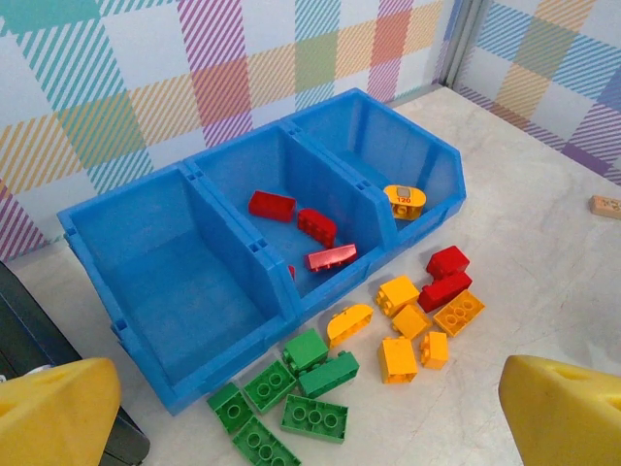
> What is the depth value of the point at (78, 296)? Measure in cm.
47.7 centimeters
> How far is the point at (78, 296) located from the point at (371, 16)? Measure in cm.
62.9 centimeters
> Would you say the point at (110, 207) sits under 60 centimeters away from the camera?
yes
